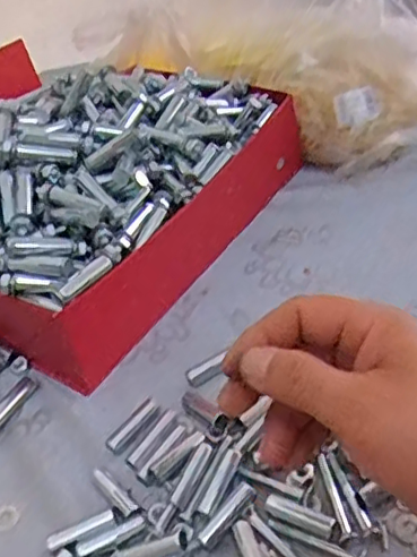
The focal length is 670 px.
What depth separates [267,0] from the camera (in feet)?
2.05

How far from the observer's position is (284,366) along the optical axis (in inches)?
11.52

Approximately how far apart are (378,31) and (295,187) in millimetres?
155

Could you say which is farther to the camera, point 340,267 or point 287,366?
point 340,267

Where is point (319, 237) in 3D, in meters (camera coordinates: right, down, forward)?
(0.091, -0.034, 0.547)

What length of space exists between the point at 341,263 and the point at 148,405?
192 millimetres

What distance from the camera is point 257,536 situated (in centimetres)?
37.3

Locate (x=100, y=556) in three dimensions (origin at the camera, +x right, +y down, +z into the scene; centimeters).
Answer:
(-5.9, 15.2, 38.3)

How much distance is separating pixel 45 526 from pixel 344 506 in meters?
0.17

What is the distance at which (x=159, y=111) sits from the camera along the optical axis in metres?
0.54

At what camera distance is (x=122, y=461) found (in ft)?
1.38

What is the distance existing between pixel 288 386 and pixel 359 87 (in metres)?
0.36

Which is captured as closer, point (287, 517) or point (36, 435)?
point (287, 517)

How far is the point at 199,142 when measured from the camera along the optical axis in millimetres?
518

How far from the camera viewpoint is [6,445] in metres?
0.45

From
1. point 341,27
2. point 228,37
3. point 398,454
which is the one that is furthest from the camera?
point 228,37

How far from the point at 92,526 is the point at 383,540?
0.526 ft

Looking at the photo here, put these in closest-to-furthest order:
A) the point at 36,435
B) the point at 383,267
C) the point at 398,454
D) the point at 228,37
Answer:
the point at 398,454, the point at 36,435, the point at 383,267, the point at 228,37

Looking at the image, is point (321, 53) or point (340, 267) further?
point (321, 53)

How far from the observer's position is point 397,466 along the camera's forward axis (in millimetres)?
275

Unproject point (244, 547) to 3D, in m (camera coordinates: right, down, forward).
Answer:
(0.020, 0.141, 0.364)

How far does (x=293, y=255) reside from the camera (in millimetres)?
543

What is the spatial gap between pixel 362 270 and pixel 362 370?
0.828ft
